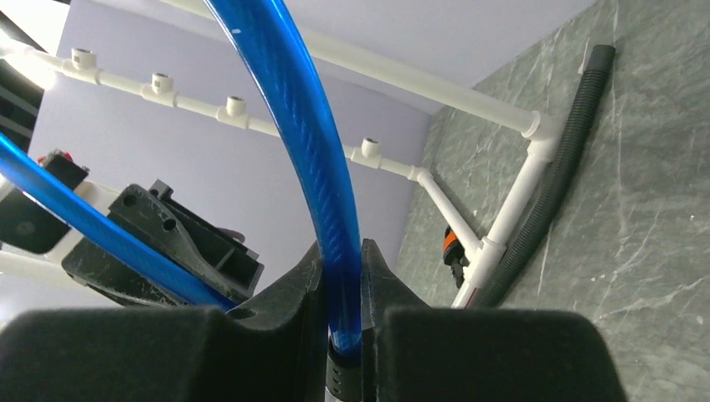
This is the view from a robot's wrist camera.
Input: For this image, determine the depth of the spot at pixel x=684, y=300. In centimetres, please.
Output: ~26.7 centimetres
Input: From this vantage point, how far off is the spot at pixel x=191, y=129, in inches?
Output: ~32.8 inches
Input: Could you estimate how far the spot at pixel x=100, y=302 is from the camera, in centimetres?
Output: ~74.6 centimetres
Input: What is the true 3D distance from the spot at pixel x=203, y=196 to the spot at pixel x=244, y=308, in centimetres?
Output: ~83.0 centimetres
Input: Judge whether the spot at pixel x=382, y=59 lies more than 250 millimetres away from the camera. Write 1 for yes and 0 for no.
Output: 1
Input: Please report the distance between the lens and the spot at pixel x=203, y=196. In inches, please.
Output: ~32.7 inches
